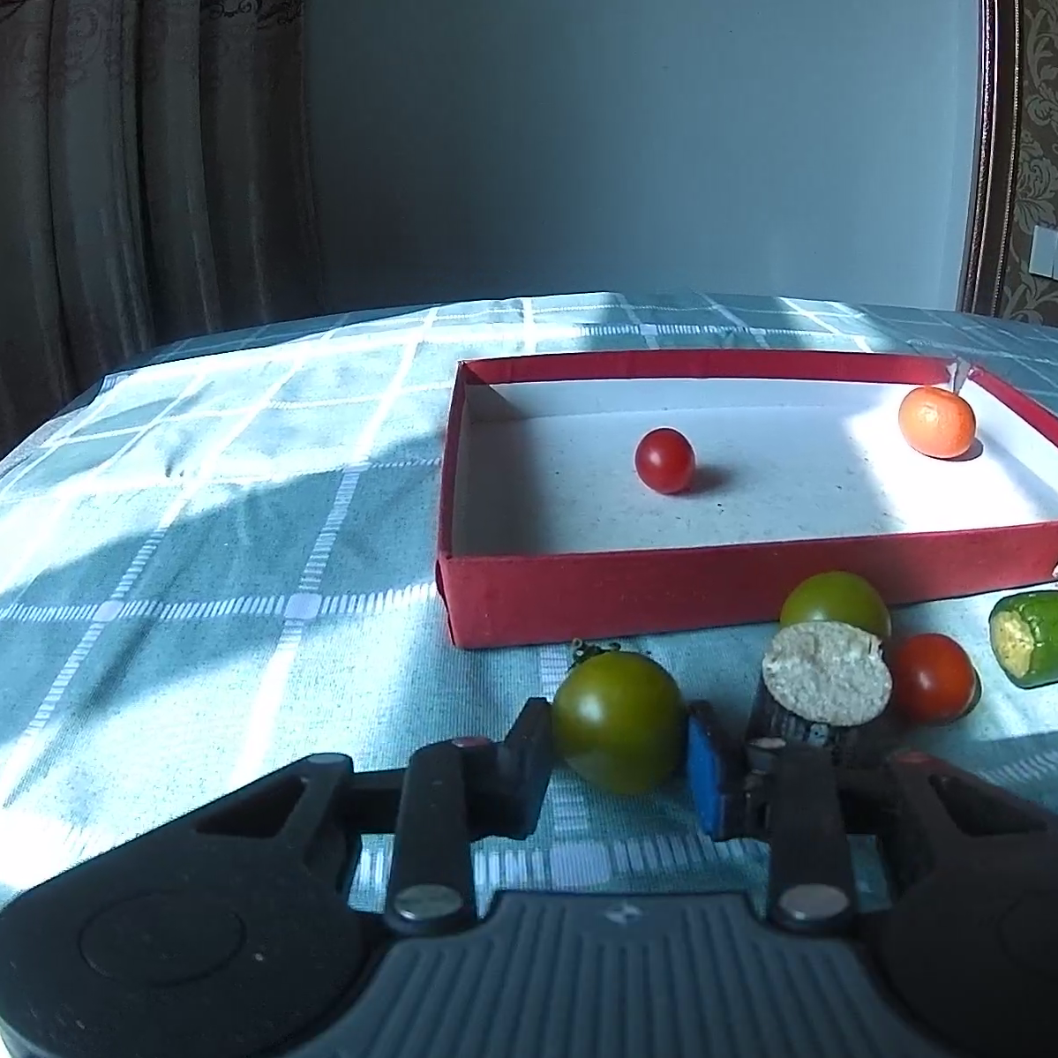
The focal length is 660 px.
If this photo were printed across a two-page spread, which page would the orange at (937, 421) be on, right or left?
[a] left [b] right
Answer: [b]
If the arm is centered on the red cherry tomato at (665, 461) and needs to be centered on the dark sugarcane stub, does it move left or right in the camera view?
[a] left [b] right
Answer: [b]
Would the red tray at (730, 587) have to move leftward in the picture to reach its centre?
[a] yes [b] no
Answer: [a]
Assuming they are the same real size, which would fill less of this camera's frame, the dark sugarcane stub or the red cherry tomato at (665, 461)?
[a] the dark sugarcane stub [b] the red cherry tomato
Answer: [b]
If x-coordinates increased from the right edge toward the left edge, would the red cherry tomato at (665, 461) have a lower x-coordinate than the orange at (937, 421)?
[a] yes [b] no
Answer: [b]
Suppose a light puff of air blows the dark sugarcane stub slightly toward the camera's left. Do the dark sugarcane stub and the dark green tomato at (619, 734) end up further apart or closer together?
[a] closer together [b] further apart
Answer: [a]
